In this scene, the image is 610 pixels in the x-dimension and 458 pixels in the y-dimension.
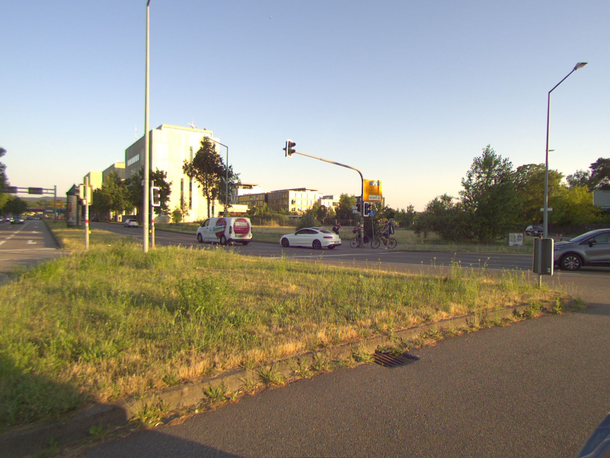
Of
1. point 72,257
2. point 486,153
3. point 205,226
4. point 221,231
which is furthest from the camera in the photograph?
point 486,153

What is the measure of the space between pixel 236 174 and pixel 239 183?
1.23 m

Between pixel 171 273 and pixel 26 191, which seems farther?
pixel 26 191

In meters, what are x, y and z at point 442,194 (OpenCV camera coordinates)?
(11.53, -2.81, 31.52)

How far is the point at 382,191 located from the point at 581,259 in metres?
14.2

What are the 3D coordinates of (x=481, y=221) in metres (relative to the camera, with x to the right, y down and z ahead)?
(14.29, -0.55, 30.35)

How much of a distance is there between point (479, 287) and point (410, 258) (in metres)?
10.8

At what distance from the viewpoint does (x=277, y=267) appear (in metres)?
9.24

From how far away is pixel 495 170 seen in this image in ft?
100

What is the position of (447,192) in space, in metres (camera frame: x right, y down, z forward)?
(11.93, -2.91, 31.42)

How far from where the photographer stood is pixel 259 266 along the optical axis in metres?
10.4

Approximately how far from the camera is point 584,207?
6375 centimetres

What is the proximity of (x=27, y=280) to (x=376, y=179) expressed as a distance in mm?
21822

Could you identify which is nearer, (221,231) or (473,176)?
(221,231)

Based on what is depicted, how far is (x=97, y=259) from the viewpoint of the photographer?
11242 mm

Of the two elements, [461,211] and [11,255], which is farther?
[461,211]

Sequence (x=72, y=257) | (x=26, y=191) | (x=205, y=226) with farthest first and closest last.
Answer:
(x=26, y=191)
(x=205, y=226)
(x=72, y=257)

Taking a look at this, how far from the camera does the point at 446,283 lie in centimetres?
797

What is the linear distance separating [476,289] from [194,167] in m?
40.2

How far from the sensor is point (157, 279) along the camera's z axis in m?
7.88

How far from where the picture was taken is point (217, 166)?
4407cm

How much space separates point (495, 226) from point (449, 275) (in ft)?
83.5

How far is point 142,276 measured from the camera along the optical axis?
28.1ft
